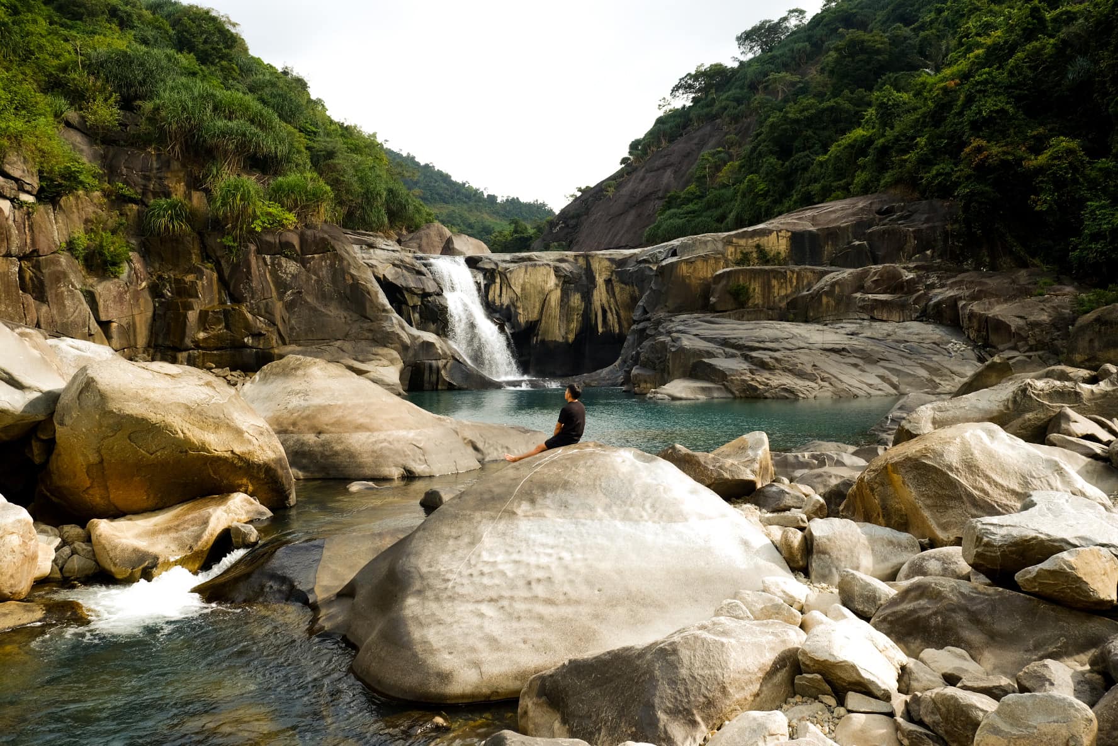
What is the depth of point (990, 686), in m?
3.234
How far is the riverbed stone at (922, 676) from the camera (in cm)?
346.1
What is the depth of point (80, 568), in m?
6.590
